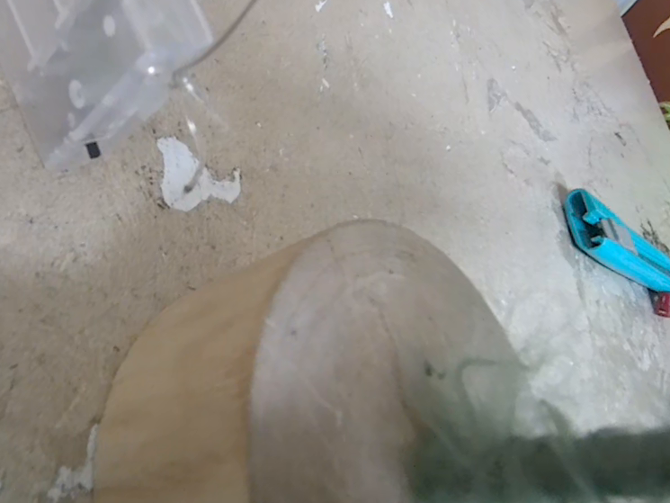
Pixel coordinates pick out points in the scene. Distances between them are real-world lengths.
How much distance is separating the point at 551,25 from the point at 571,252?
0.624 feet

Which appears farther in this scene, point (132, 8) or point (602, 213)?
point (602, 213)

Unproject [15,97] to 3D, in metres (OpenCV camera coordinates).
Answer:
(-0.076, -0.035, 0.130)

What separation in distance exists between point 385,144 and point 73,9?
0.522ft

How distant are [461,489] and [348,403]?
27 mm

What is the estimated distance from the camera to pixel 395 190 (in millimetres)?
245

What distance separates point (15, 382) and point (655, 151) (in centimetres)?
54.3

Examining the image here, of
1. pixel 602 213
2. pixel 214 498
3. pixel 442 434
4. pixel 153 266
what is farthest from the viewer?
pixel 602 213

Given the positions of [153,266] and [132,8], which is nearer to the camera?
[132,8]

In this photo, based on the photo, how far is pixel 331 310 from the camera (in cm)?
11.5

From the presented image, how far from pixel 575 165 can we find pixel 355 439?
330 mm

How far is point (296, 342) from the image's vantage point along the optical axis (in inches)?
4.18

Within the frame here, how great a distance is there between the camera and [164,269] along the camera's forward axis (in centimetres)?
15.0

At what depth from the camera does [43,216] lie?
12.8 centimetres

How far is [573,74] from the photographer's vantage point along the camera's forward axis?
46.4 cm

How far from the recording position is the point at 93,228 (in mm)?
137

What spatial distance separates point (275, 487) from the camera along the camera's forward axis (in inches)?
3.73

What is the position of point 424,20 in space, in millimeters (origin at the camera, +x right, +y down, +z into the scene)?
(41, -109, 316)

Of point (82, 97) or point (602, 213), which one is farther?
point (602, 213)

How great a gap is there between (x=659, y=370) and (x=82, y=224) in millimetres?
345

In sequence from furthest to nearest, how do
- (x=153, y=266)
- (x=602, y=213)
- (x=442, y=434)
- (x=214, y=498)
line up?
(x=602, y=213)
(x=153, y=266)
(x=442, y=434)
(x=214, y=498)

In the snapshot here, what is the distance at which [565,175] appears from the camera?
0.382 m

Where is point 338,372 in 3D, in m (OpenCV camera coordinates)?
(-0.001, 0.020, 0.111)
